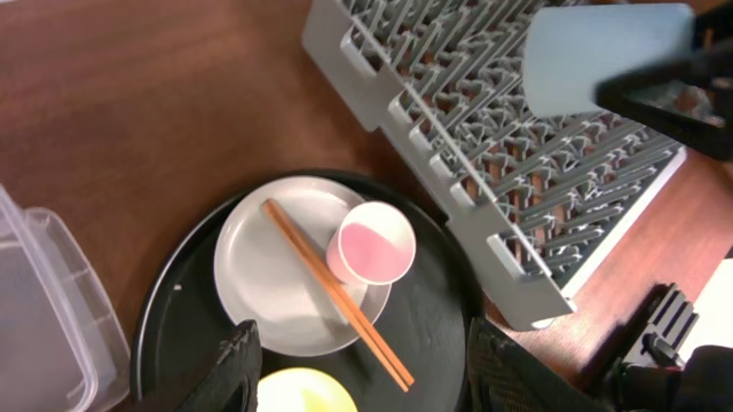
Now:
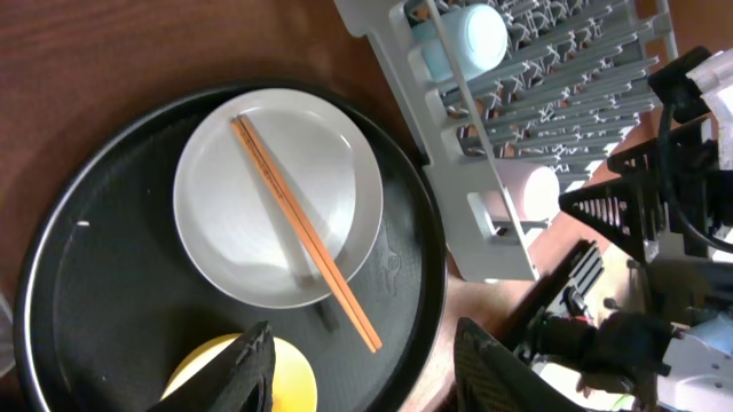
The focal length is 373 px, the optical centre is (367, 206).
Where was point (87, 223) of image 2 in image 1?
[180, 287]
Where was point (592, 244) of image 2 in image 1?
[671, 287]
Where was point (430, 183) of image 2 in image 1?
[454, 235]
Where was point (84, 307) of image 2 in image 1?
[175, 351]
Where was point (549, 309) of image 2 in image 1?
[626, 359]
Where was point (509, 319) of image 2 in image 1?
[582, 375]
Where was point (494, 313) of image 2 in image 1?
[561, 366]
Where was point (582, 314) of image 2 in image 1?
[674, 364]
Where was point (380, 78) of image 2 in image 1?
[397, 158]
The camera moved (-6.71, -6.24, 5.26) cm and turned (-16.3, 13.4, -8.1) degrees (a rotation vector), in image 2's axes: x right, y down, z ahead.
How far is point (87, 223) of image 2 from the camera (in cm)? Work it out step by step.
Same point in image 1: (180, 287)
Lens distortion: small
Corrected for the turn = (180, 287) rotated by (16.3, -13.4, 8.1) degrees = (53, 146)
Parallax in y = 146 − 223 = -77 px
Pixels from centre = 146 − 206 = -60 px
Depth = (focal length × move down − pixels from centre × move ahead) ÷ parallax = (373 × (-6.24) − (-60) × 5.26) ÷ (-77) = (-2327.52 − (-315.6)) ÷ (-77) = -2011.92 ÷ (-77) = 26.1 cm
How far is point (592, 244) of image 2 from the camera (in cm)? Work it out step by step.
Same point in image 1: (671, 287)
Lens distortion: small
Corrected for the turn = (671, 287) rotated by (16.3, -13.4, 8.1) degrees = (536, 205)
Parallax in x = 536 − 592 = -56 px
Pixels from centre = 536 − 367 = 169 px
Depth = (focal length × move right − pixels from centre × move ahead) ÷ parallax = (373 × (-6.71) − 169 × 5.26) ÷ (-56) = (-2502.83 − 888.94) ÷ (-56) = -3391.77 ÷ (-56) = 60.6 cm
